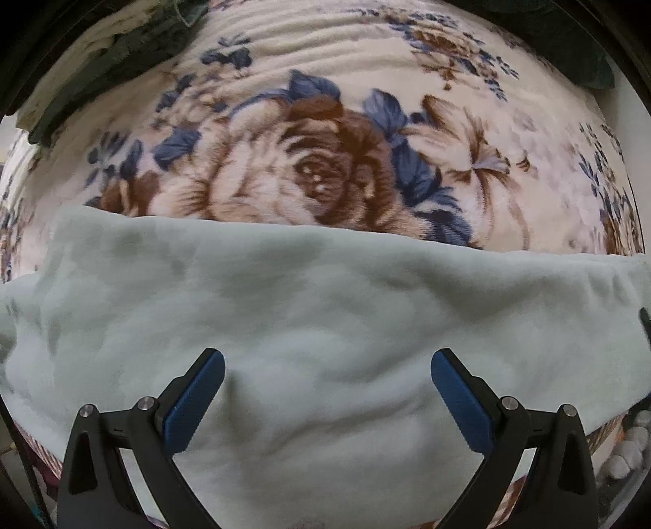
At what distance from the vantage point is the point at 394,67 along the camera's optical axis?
18.5 cm

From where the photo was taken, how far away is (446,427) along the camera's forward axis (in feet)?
0.40

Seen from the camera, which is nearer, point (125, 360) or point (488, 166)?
point (125, 360)

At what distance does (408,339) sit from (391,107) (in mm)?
191

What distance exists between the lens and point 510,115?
0.592ft

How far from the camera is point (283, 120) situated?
177 mm

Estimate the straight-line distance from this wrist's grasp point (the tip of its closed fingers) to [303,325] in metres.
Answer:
0.02

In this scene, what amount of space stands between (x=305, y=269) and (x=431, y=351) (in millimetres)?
87

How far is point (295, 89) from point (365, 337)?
0.709 ft

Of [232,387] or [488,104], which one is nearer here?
[232,387]

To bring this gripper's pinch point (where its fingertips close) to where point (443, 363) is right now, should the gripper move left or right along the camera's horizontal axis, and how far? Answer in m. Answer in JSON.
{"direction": "right", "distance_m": 0.053}

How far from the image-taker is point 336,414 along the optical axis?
12.0 cm

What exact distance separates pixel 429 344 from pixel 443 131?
17.9 centimetres

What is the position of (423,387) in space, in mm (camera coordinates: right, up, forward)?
(54, -66, 126)

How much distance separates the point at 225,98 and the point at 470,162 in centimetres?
23.3

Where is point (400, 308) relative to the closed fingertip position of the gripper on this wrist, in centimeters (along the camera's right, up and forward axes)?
(3.9, 1.6, 0.2)

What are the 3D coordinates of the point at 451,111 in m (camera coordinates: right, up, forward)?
(0.116, 0.156, 0.179)

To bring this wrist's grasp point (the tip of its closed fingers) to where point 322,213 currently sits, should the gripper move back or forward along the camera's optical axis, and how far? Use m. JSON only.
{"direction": "forward", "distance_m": 0.038}

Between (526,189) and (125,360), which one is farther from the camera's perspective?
(526,189)

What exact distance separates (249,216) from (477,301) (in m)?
0.17

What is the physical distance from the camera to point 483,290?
133 millimetres

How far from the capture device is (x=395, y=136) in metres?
0.18

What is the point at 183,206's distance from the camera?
0.17 m

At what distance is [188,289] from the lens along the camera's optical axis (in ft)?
0.43

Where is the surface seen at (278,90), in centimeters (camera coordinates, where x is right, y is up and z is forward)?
(-4.8, 17.0, 17.9)
